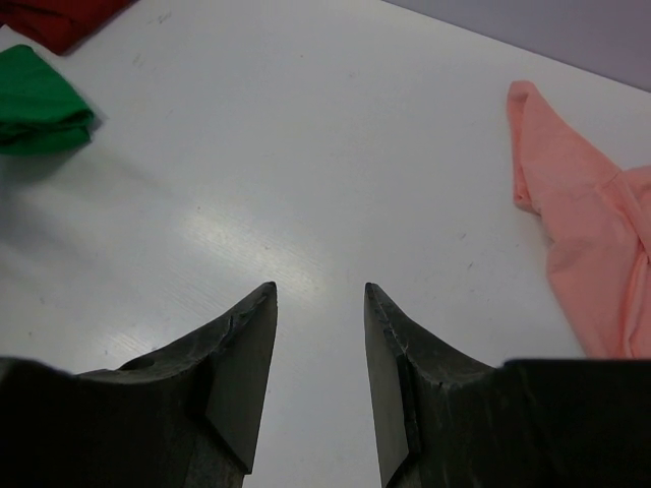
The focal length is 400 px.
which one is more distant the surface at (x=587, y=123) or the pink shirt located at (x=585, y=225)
The surface at (x=587, y=123)
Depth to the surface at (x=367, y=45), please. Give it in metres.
0.581 metres
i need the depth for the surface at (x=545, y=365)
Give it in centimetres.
3.3 centimetres
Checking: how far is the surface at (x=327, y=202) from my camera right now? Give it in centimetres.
50.5 centimetres
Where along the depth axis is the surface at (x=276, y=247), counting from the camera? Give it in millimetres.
491 millimetres
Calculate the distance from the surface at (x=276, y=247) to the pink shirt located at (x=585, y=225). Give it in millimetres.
350 millimetres
